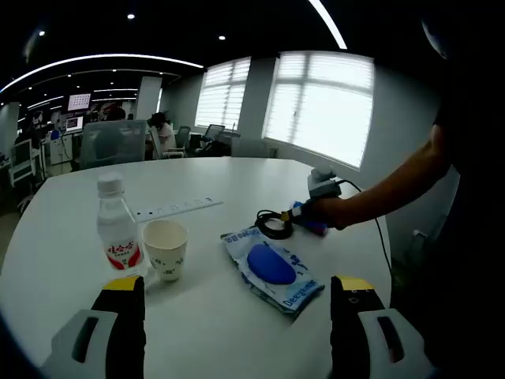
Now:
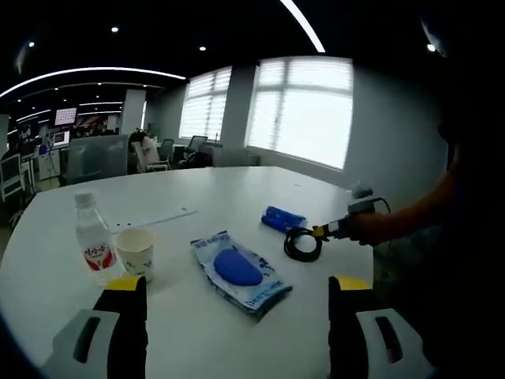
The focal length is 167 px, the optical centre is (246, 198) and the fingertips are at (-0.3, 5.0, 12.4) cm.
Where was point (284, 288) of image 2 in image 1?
[318, 287]
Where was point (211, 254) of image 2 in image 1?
[243, 250]
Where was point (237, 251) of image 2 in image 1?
[269, 247]
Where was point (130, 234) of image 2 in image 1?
[159, 227]
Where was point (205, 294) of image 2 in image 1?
[239, 292]
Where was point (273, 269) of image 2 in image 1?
[305, 267]
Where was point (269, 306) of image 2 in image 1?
[304, 306]
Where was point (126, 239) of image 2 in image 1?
[155, 233]
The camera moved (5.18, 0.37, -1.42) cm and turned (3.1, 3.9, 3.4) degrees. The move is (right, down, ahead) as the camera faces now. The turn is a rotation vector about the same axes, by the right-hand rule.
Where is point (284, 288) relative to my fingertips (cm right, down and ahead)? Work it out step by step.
In image 1: (318, 287)
Lens distortion: too large to triangulate
Estimated depth ≈ 26.2 cm
Right of the camera ≈ 6.8 cm
Down from the camera ≈ 16.1 cm
From the fingertips = (right, down, depth) − fingertips = (6.8, 16.1, 26.2) − (-0.3, 5.0, 12.4) = (7.1, 11.1, 13.8) cm
If I closed now, would that point be between the fingertips? no
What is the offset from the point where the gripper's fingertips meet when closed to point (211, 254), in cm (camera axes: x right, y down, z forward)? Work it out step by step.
In image 1: (243, 250)
Lens distortion: too large to triangulate
Estimated depth ≈ 33.0 cm
Right of the camera ≈ -7.4 cm
Down from the camera ≈ 11.8 cm
From the fingertips = (right, down, depth) − fingertips = (-7.4, 11.8, 33.0) − (-0.3, 5.0, 12.4) = (-7.1, 6.8, 20.6) cm
If I closed now, would that point be between the fingertips? no
